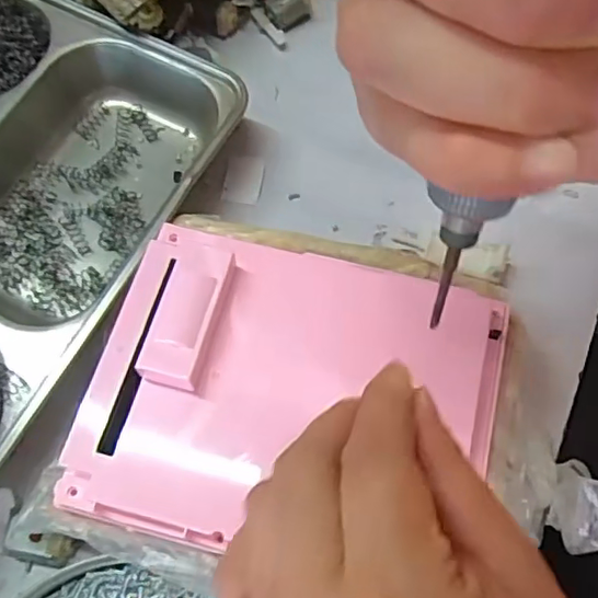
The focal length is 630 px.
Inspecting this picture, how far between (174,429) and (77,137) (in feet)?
0.651

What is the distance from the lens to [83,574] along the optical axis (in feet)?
0.842

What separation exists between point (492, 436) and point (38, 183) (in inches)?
10.36

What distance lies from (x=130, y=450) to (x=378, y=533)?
12.3 cm

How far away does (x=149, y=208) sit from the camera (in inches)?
13.41

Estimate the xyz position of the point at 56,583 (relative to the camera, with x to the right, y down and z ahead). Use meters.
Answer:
(-0.098, 0.115, 0.255)

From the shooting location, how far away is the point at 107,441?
240 mm

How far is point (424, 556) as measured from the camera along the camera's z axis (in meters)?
0.143

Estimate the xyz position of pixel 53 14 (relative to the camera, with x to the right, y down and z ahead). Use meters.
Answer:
(-0.137, -0.158, 0.351)

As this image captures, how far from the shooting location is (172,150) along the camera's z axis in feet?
1.170

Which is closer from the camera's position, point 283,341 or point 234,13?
point 283,341

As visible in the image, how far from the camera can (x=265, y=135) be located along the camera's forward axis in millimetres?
364

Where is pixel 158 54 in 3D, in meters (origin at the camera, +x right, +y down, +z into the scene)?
(-0.076, -0.132, 0.339)

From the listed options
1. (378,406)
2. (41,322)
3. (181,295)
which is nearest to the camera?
(378,406)

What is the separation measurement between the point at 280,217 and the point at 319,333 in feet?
0.331

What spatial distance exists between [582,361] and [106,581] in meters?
0.238

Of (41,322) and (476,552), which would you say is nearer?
(476,552)

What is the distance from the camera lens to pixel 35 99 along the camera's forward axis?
0.353 m

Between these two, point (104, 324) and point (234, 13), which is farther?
point (234, 13)

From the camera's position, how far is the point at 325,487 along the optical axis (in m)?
0.165

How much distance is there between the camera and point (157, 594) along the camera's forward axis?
25.5 cm

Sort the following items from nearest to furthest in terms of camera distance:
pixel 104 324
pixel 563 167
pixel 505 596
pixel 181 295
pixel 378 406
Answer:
pixel 563 167 → pixel 505 596 → pixel 378 406 → pixel 181 295 → pixel 104 324

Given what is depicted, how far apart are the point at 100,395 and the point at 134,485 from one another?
0.127ft
